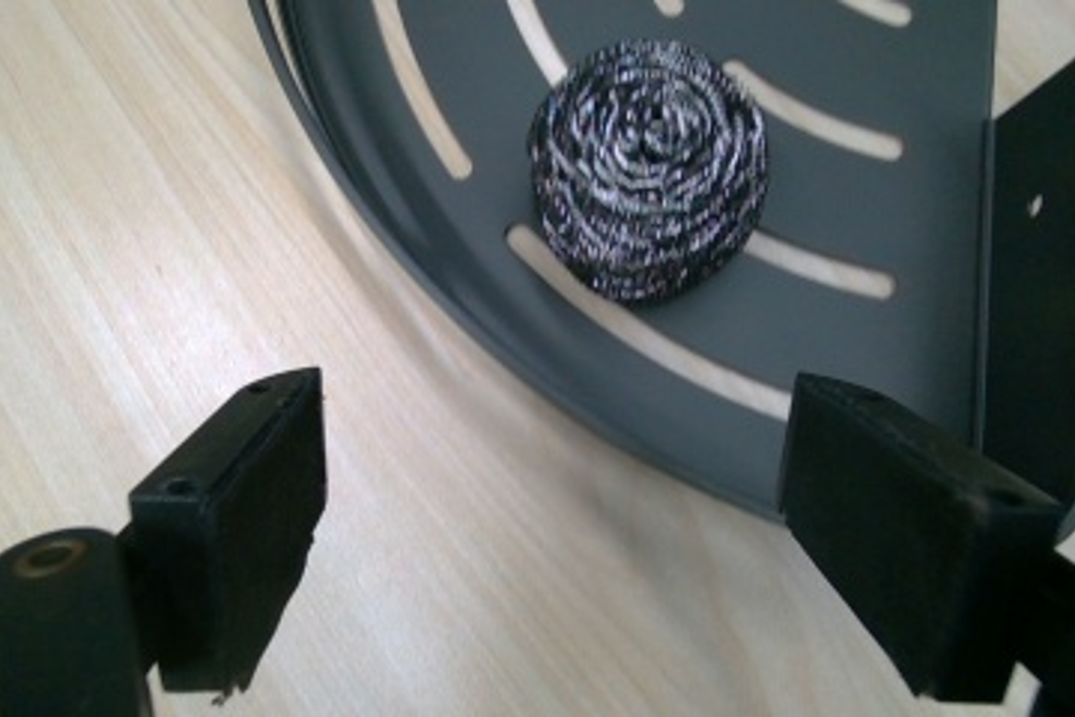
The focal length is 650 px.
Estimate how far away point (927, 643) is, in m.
0.07
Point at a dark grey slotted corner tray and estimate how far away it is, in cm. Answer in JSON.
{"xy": [974, 345], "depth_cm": 17.7}
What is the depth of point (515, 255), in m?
0.19
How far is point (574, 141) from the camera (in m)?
0.15
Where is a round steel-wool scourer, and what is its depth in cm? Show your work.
Position in the image: (646, 132)
Edges: (558, 256), (733, 81)
Apparent span = sqrt((733 - 558)**2 + (256 - 81)**2) = 247 px
Real span ~ 5.9 cm
Depth = focal length * real span / apparent span = 650 * 5.9 / 247 = 15.5 cm
